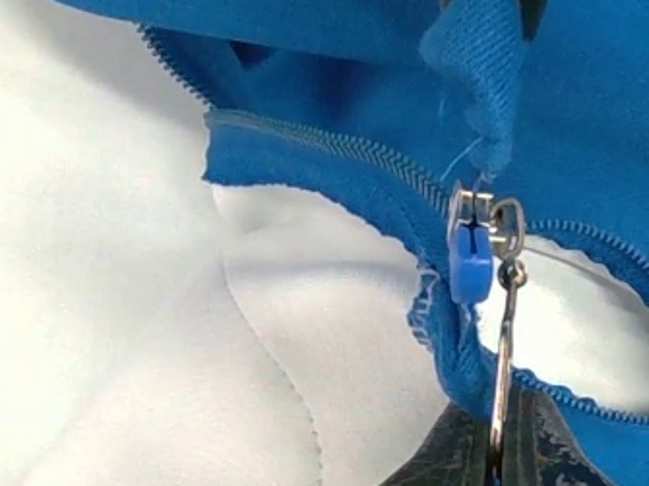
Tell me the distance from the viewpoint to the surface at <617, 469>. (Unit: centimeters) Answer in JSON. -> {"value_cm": 27}
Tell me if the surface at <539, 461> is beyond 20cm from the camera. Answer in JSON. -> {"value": false}
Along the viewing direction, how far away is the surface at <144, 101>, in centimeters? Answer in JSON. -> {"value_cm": 32}
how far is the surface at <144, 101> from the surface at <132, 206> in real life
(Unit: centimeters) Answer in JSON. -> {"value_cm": 4}
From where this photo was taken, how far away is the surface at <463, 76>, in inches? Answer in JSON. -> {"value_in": 4}
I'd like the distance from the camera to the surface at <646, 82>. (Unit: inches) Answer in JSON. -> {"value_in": 10}
